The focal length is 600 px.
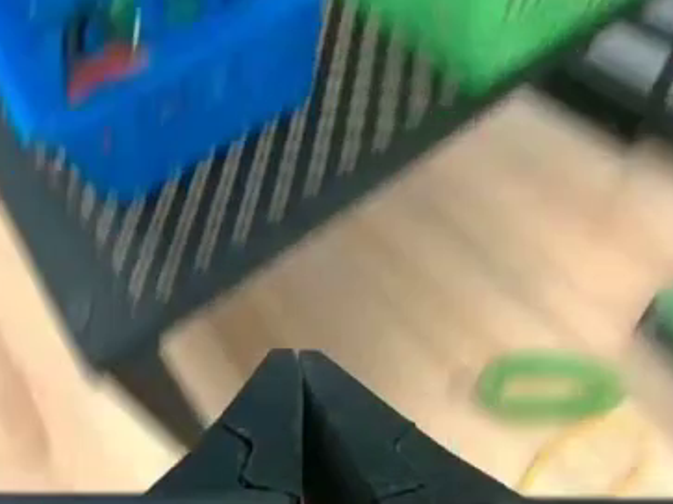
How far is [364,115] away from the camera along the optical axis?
0.233 m

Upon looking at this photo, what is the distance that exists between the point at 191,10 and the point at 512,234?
21.3cm

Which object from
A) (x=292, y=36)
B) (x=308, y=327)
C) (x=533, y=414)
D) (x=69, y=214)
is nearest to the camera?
(x=292, y=36)

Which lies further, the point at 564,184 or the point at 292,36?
the point at 564,184

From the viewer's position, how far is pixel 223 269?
203 mm

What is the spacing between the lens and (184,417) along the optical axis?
0.254m

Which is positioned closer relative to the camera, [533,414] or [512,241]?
[533,414]

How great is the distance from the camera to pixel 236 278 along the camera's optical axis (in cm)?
20.5

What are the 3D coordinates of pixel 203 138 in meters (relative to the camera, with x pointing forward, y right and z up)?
(0.218, -0.050, 0.042)

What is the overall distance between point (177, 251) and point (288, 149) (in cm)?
5.8

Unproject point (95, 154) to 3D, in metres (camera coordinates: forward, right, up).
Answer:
(0.190, -0.080, 0.032)

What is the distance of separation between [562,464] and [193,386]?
0.188m

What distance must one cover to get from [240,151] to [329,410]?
0.551ft

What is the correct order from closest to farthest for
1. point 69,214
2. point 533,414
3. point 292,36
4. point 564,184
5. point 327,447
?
point 327,447 → point 292,36 → point 69,214 → point 533,414 → point 564,184

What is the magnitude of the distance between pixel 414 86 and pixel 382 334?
14.5 centimetres

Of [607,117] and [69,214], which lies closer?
[69,214]

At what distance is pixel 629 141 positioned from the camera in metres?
0.384

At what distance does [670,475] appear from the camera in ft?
0.929

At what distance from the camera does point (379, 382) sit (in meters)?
0.319

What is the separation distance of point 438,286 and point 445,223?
0.043 metres

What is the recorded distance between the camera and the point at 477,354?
1.058 feet

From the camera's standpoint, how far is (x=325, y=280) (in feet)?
1.170

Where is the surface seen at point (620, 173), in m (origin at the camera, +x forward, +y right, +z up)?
(0.374, 0.161, 0.045)
